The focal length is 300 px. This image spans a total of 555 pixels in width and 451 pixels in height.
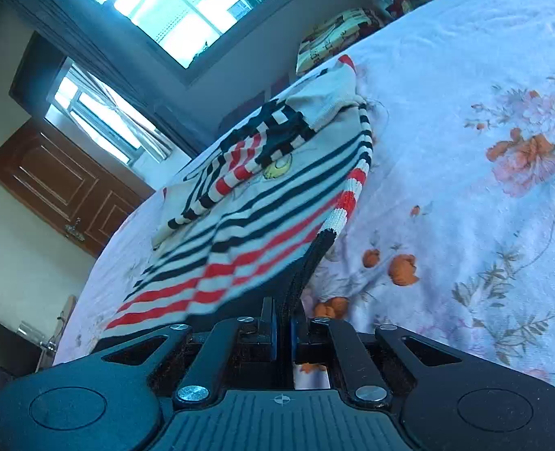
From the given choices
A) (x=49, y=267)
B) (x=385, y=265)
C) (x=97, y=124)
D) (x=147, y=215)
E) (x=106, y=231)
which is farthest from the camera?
(x=97, y=124)

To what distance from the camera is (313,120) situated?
0.400 m

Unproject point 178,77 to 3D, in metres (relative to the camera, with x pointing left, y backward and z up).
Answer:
(0.707, -1.876, 1.055)

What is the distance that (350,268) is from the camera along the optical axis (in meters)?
0.229

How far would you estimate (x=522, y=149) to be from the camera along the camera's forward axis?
0.168 m

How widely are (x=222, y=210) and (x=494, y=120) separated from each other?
37.2 cm

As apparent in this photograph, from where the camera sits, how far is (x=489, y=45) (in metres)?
0.258

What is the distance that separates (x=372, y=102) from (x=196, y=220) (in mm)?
334

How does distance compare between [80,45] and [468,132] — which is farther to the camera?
[80,45]

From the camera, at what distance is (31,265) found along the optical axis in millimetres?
1605

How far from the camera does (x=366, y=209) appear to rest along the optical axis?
0.257 m

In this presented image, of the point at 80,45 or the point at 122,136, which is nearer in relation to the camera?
the point at 80,45

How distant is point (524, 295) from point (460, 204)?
8.7 cm

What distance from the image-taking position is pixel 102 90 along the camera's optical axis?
3.110m

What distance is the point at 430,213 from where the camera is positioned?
20.7 centimetres

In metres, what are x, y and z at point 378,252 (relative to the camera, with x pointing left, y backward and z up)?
(-0.077, -0.220, -0.020)

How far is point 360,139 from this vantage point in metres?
0.311

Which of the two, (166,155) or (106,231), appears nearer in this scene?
(106,231)

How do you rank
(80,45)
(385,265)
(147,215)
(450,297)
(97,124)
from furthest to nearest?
(97,124) → (80,45) → (147,215) → (385,265) → (450,297)

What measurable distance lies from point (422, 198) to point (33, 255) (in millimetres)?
2379

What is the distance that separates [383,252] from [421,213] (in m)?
0.043

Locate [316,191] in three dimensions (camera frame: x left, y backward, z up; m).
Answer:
(-0.041, -0.313, 0.036)

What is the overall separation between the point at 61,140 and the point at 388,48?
2.649 metres
